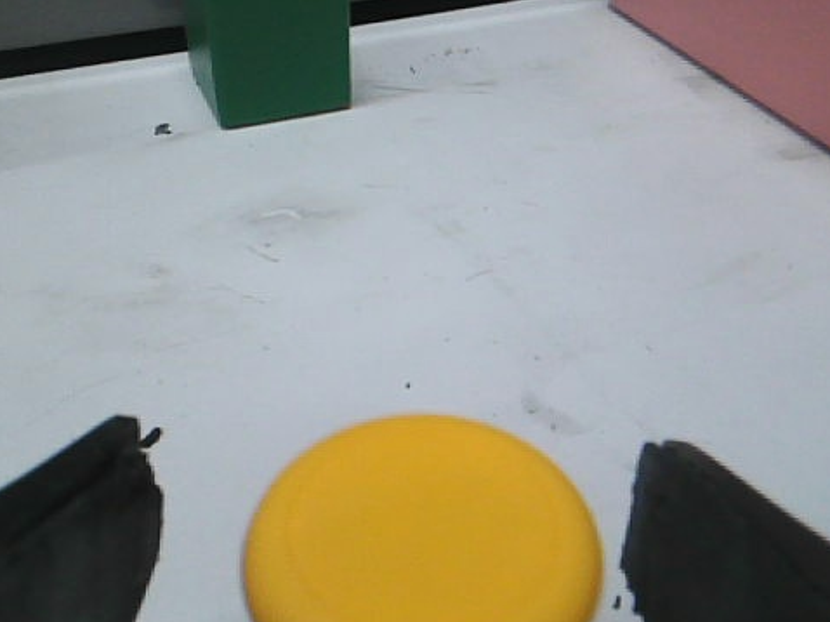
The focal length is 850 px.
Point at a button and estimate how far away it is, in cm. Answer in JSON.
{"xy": [422, 567], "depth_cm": 9.3}
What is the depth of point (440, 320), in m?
0.230
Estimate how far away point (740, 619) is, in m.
0.089
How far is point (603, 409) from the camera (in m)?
0.208
